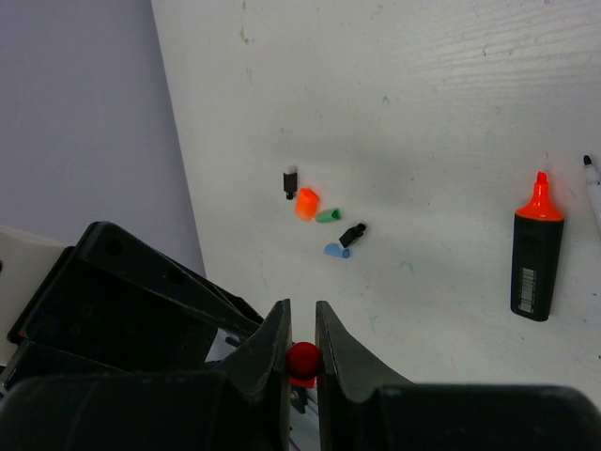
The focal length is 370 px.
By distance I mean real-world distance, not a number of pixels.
Euclidean the point at (157, 134)–the point at (324, 56) = 0.49 meters
the point at (157, 134) camera range = 0.72 meters
measured depth of the point at (165, 167) = 0.74 meters
nearer to lens (the point at (428, 178) / the point at (431, 341)) = the point at (428, 178)
distance from camera to the point at (324, 56) = 0.35 meters
depth at the point at (346, 39) = 0.32 meters
viewer distance to the point at (330, 118) = 0.36 meters
